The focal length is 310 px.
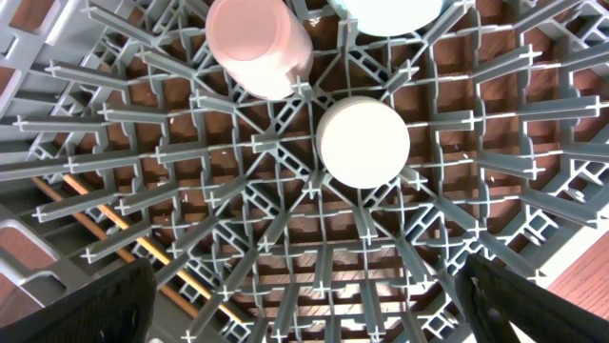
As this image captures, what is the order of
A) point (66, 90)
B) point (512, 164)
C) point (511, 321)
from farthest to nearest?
point (66, 90) → point (512, 164) → point (511, 321)

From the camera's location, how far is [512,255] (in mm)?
246

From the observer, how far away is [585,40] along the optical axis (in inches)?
10.16

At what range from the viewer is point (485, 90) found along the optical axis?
28.3 centimetres

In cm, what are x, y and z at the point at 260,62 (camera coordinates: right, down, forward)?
(-2.6, -6.9, 19.6)

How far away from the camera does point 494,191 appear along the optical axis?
0.292 metres

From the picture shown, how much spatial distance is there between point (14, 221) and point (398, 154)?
0.353m

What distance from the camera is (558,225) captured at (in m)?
0.283

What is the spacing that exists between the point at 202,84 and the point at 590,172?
367 millimetres

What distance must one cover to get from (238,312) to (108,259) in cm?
15.0

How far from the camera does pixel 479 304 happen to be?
8.0 centimetres

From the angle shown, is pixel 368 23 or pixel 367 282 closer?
pixel 368 23

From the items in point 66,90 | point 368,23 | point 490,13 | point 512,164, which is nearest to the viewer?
point 368,23

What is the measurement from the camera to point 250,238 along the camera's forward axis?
316mm

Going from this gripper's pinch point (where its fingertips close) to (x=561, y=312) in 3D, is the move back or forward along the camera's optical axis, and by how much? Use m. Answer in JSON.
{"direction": "back", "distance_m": 0.035}

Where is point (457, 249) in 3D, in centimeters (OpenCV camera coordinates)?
(15.0, 7.6, 29.7)

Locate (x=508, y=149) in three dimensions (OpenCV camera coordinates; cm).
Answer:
(19.4, -2.0, 28.7)

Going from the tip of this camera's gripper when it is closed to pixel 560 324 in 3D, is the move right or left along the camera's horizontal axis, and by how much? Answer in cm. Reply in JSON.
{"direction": "right", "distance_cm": 4.9}

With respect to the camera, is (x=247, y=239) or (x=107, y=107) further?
(x=247, y=239)

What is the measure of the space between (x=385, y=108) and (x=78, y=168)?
0.250 meters

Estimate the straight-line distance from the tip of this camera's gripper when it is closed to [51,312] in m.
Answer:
0.060

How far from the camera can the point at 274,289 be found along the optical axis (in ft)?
1.044

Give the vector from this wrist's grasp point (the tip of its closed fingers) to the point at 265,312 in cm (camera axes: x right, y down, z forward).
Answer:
(-4.0, 11.9, 23.9)

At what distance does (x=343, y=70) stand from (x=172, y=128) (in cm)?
18.5

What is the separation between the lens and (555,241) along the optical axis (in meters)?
0.280

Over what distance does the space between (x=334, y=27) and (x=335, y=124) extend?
0.147 m

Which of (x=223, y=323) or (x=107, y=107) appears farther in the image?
(x=223, y=323)
